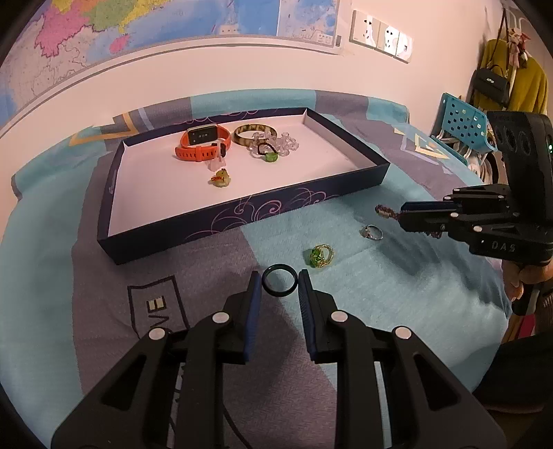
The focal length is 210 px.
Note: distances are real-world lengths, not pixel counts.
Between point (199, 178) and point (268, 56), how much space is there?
28.4cm

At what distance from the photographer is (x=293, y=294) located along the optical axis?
140 mm

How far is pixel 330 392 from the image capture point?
0.095 metres

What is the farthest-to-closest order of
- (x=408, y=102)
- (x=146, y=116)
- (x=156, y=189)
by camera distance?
(x=408, y=102)
(x=146, y=116)
(x=156, y=189)

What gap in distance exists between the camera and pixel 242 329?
0.245ft

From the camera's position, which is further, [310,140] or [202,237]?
[310,140]

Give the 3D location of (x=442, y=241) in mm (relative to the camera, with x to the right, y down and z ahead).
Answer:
(183, 21, 185)

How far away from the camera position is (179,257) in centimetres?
14.9

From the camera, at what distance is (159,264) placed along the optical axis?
142 millimetres

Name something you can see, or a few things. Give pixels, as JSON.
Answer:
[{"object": "black bag", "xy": [490, 84]}, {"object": "blue perforated chair", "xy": [463, 121]}]

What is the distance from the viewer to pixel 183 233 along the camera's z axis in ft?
0.489

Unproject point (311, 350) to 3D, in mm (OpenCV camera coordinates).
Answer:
(12, 47, 68)

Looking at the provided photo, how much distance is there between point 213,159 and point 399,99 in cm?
61.3

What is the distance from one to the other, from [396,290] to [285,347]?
0.322ft

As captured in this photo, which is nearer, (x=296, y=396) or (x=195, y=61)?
(x=296, y=396)

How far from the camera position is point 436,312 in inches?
5.16

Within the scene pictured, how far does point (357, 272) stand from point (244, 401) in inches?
4.85

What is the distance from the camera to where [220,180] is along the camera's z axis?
0.650 feet
